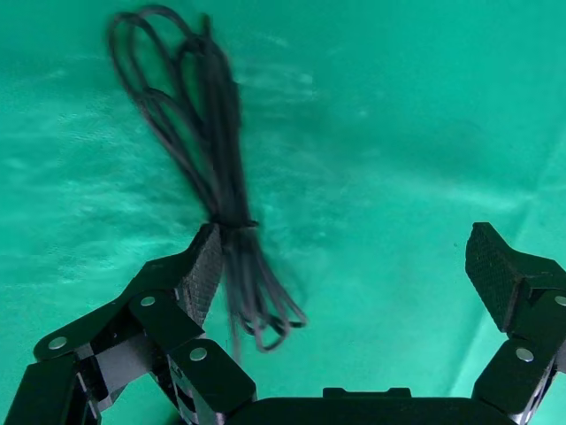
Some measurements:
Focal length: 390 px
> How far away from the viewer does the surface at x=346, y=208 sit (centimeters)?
18.9 cm.
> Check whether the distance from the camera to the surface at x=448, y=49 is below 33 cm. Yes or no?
Yes.
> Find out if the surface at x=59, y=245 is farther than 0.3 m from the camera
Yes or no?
No.
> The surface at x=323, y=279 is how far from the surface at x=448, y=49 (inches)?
5.0 in.
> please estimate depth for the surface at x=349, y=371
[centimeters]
22.6 cm.
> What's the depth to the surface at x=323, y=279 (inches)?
7.9 in.
